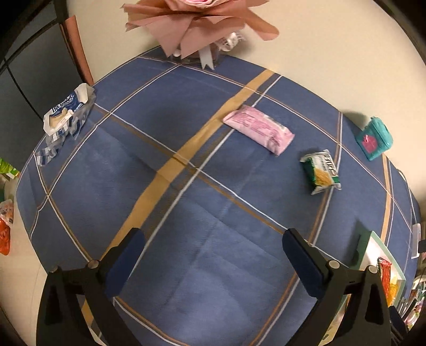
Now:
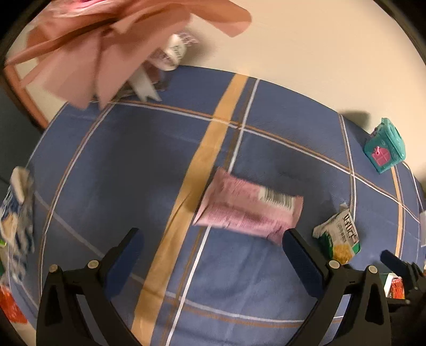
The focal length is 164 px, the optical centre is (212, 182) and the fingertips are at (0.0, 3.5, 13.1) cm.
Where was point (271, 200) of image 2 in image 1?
[271, 120]
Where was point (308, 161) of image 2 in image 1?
[303, 123]
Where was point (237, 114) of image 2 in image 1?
[261, 88]
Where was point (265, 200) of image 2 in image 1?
[267, 119]
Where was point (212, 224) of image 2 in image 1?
[234, 123]
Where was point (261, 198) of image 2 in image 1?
[265, 117]
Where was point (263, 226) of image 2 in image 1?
[265, 133]
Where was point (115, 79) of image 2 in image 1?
[194, 46]
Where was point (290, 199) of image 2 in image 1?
[284, 126]
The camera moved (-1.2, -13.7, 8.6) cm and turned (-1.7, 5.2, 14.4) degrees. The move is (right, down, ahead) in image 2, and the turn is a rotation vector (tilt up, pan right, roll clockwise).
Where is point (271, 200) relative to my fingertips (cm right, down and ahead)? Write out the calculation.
Same point in image 1: (271, 120)
Lens distortion: too large to triangulate
Depth ≈ 14.5 cm
Right of the camera ≈ 5.5 cm
Down from the camera ≈ 1.6 cm
From the fingertips = (right, down, depth) − fingertips = (5.5, 1.6, 14.5) − (0.0, 3.5, 13.1) = (5.5, -1.9, 1.4) cm
Would closing now pinch that exact spot? no
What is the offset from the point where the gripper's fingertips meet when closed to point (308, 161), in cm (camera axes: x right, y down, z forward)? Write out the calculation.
Same point in image 1: (303, 123)
Lens distortion: too large to triangulate
Depth ≈ 19.8 cm
Right of the camera ≈ 13.4 cm
Down from the camera ≈ -2.9 cm
From the fingertips = (right, down, depth) − fingertips = (13.4, -2.9, 19.8) − (0.0, 3.5, 13.1) = (13.4, -6.4, 6.7) cm
Would closing now pinch that exact spot? no
